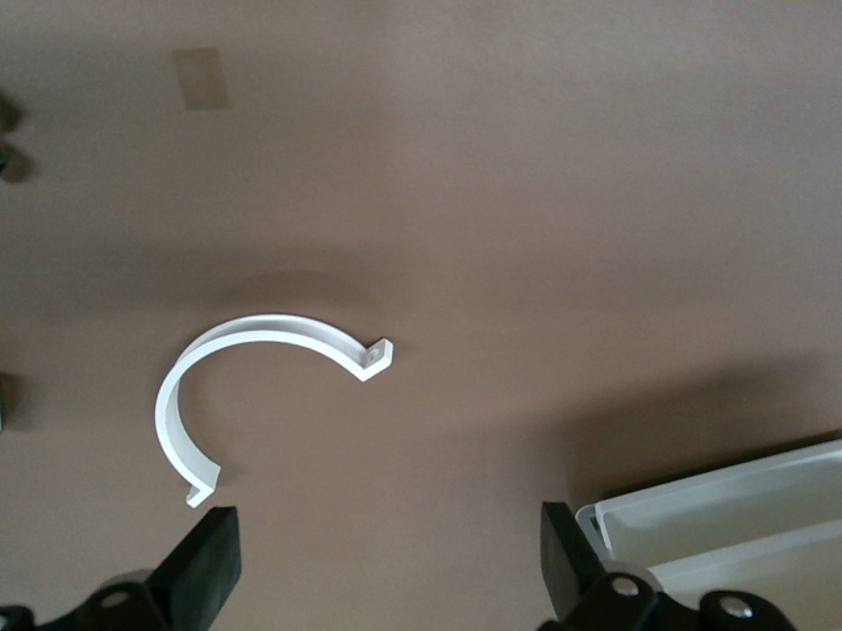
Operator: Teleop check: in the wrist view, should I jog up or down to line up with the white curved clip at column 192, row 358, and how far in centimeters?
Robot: 2.4 centimeters up
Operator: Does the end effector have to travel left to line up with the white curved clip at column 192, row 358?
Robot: yes
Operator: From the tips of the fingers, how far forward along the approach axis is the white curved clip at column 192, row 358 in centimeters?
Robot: ~16.6 centimeters
